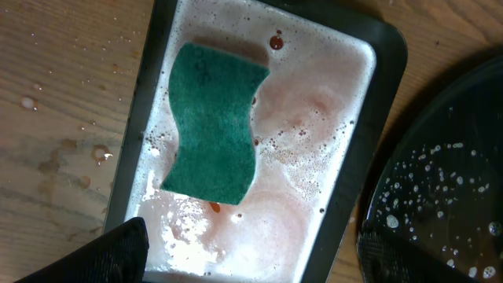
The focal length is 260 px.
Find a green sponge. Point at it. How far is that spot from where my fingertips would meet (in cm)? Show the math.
Where the fingertips would meet: at (250, 232), depth ≈ 9.5 cm
Green sponge: at (215, 79), depth ≈ 20.1 cm
Forward = object depth − fingertip depth = 20.1 − 9.5 = 10.6 cm
Right of the fingertips ≈ -2.9 cm
Down from the fingertips ≈ -8.3 cm
Straight-line distance = √(forward² + right² + down²) = √(10.6² + (-2.9)² + (-8.3)²) = 13.8 cm
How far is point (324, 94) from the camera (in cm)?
22.6
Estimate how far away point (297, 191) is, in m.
0.241
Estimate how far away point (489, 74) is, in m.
0.236
